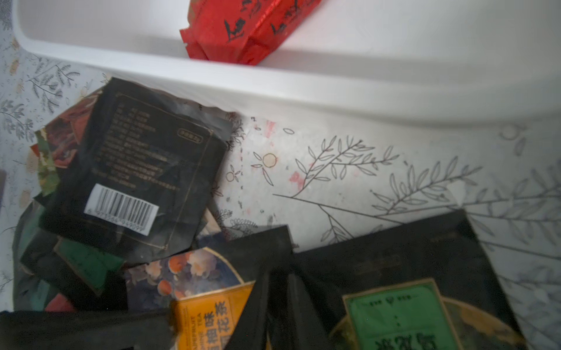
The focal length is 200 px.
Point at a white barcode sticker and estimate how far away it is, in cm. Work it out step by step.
Pixel: (121, 209)
Opposite edges: (89, 197), (153, 221)
Size in the image = √((153 - 89)² + (221 - 197)²) = 68 px
Real size ≈ 3.8 cm
Distance = focal length · real size / size in the image = 200 · 3.8 / 68 = 11.2 cm
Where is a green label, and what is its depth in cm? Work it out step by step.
Pixel: (398, 316)
Opposite edges: (355, 332), (445, 313)
Size in the image = √((445 - 355)² + (332 - 313)²) = 92 px
Real size ≈ 3.6 cm
Distance = focal length · real size / size in the image = 200 · 3.6 / 92 = 7.8 cm
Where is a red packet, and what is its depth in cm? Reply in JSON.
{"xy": [236, 31], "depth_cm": 10.9}
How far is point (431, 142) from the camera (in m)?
0.09
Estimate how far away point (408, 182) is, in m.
0.09
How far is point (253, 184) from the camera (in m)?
0.12
